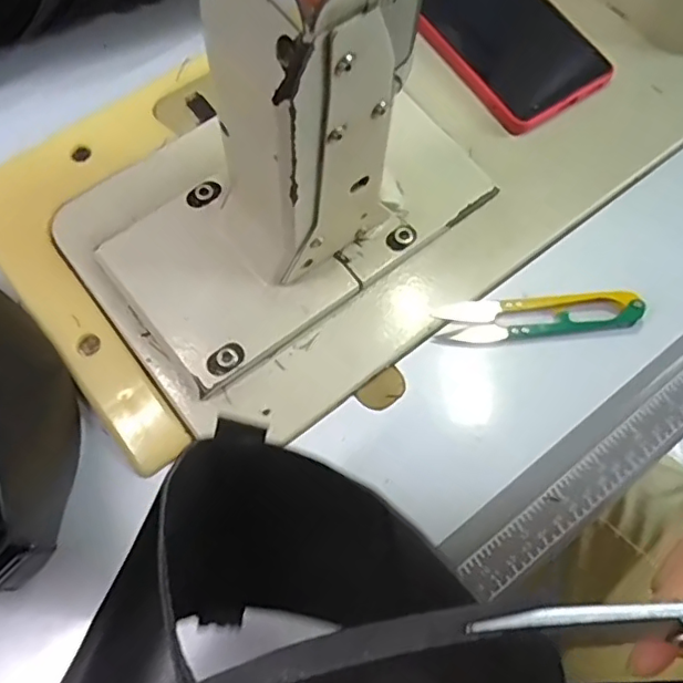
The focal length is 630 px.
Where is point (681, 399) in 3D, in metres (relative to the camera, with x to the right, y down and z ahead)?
(0.170, 0.029, 0.319)

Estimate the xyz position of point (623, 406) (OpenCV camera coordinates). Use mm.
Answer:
(137, 32, 310)

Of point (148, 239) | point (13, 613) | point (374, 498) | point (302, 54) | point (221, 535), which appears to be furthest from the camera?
point (148, 239)

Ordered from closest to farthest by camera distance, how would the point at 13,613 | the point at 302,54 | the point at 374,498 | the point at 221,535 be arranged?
the point at 302,54 → the point at 374,498 → the point at 221,535 → the point at 13,613

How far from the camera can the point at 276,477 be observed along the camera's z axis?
0.761 ft

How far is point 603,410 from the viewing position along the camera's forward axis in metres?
0.307

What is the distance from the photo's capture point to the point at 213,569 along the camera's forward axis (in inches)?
9.77

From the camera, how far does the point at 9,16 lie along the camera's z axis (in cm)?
39.7

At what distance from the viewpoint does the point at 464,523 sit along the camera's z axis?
286 mm

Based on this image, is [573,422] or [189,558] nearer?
[189,558]

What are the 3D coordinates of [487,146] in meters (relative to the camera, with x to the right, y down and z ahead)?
(0.086, -0.114, 0.372)

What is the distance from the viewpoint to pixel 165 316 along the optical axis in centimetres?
31.6

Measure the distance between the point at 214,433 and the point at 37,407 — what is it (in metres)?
0.115

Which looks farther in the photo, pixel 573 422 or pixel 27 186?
pixel 27 186

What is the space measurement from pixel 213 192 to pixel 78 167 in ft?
0.281

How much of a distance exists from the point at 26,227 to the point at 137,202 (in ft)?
0.199

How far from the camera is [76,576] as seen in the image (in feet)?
0.926

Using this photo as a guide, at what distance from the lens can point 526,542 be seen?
295 mm

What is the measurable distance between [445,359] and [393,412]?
39 millimetres

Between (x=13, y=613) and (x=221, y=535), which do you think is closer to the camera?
(x=221, y=535)

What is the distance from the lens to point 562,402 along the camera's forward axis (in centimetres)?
30.8

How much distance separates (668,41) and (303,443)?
13.52 inches
